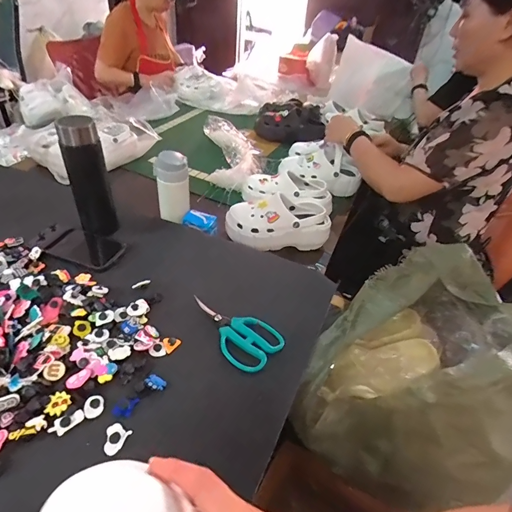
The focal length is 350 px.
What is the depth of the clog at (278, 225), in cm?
86.6
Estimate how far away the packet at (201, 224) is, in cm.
76.8
